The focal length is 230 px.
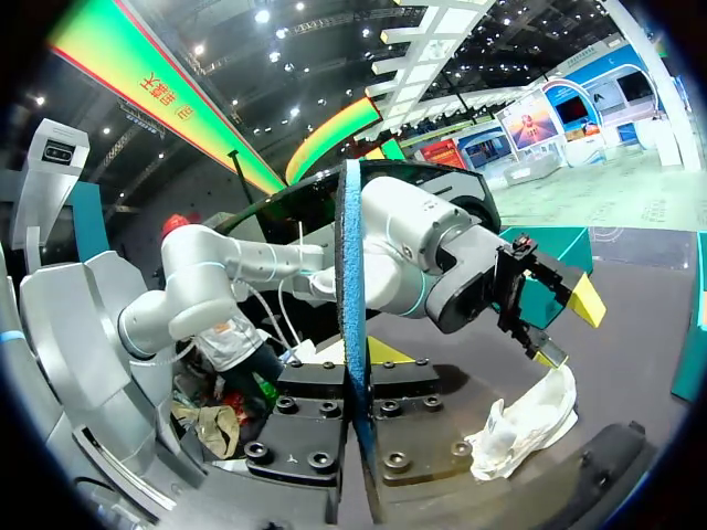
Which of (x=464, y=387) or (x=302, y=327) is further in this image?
(x=302, y=327)

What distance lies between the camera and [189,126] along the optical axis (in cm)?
392.7

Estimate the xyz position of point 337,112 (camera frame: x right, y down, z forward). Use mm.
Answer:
(-670, -4531, 6462)

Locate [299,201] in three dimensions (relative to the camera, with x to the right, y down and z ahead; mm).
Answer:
(-709, -642, 2731)

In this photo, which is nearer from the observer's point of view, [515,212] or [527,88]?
[515,212]

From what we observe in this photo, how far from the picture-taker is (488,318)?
587mm

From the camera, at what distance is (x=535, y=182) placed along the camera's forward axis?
4.49 m

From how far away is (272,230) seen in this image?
2677 mm

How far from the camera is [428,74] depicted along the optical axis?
18.970ft

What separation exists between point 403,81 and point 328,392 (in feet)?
26.68

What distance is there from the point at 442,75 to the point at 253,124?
253.25 inches

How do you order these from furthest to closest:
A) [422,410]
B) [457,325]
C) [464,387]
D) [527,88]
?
[527,88], [464,387], [457,325], [422,410]

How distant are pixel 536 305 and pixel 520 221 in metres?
3.52

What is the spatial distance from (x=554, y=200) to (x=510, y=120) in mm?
4138

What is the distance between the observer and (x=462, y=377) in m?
0.44

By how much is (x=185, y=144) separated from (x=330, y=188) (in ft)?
16.67

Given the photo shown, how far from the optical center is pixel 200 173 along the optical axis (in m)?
5.56

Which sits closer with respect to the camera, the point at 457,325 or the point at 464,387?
the point at 457,325

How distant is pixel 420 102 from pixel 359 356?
8.56 m

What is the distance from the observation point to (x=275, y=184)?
669.6 cm

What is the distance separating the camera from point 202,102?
3662mm

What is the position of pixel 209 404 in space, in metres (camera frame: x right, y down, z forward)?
(-1.302, 1.312, 1.419)

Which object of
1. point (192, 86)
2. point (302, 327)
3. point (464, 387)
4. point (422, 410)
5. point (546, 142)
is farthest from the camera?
point (546, 142)
